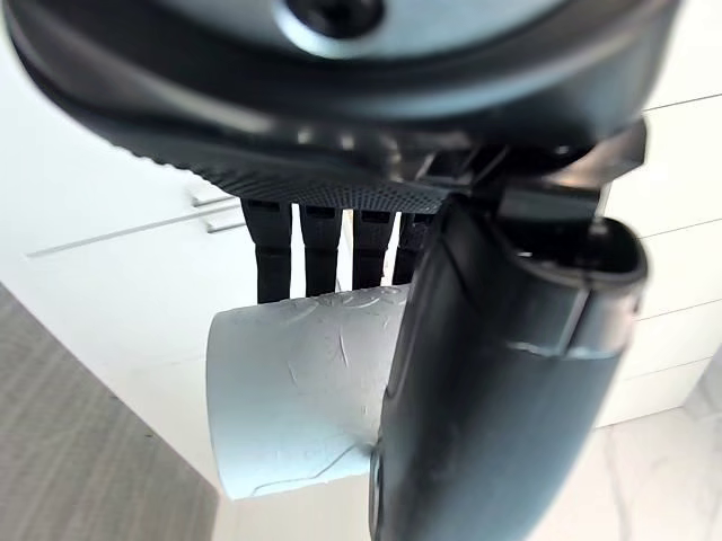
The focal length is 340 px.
Calculate the distance from point (379, 303) to point (404, 205).
[1] 3.7 cm
[2] 5.9 cm
[3] 2.4 cm
[4] 9.2 cm
[1] 3.7 cm
How far does the camera sit from point (349, 401)?
[1] 10.8 cm
[2] 6.8 cm
[1] 10.8 cm
Is point (379, 303) or is point (151, 230) the farther one from the camera?
[1] point (379, 303)
[2] point (151, 230)
[2] point (151, 230)
From where the camera sits, does point (501, 153) lie nearer than point (27, 231)?
[1] No
[2] Yes
[2] Yes
How far into the scene is point (404, 205), counting from the camera?
[1] 10.2 cm
[2] 4.9 cm
[1] 10.2 cm
